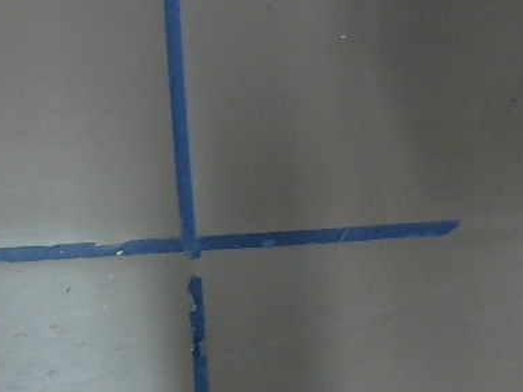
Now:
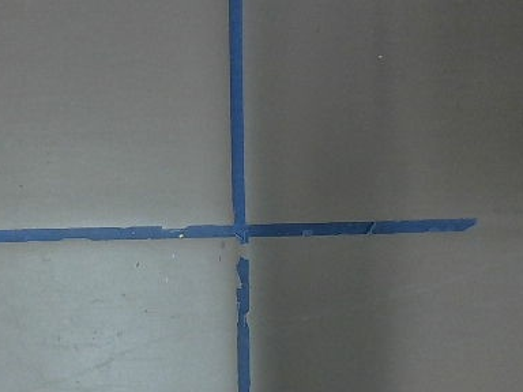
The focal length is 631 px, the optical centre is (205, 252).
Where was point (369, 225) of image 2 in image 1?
[340, 232]
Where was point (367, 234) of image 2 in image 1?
[337, 243]
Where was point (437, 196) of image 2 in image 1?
[416, 196]
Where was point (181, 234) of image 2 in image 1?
[120, 251]
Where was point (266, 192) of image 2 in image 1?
[219, 197]
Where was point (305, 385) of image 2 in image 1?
out of view
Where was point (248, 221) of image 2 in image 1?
[199, 232]
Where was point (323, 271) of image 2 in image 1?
[289, 287]
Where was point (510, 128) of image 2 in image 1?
[493, 115]
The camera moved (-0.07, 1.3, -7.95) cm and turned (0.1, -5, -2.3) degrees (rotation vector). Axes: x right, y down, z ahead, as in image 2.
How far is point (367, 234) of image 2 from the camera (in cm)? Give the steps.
Match in image 1: (337, 243)
Lens distortion: small
With the camera's turn undone = (337, 243) rotated by (-0.1, 5, 2.3) degrees = (396, 250)
Disparity in x = 396 - 367 = 29 px
Pixels from centre = 396 - 205 = 191 px
Depth = (focal length * move right - pixels from centre * move ahead) / disparity = (631 * (-0.07) - 191 * (-7.95)) / 29 = (-44.17 - (-1518.45)) / 29 = 1474.28 / 29 = 50.8 cm
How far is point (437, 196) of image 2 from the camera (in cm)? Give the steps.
Match in image 1: (416, 196)
Lens distortion: small
With the camera's turn undone = (416, 196) rotated by (-0.1, 5, 2.3) degrees = (481, 205)
Disparity in x = 481 - 437 = 44 px
Pixels from centre = 481 - 205 = 276 px
Depth = (focal length * move right - pixels from centre * move ahead) / disparity = (631 * (-0.07) - 276 * (-7.95)) / 44 = (-44.17 - (-2194.2)) / 44 = 2150.03 / 44 = 48.9 cm
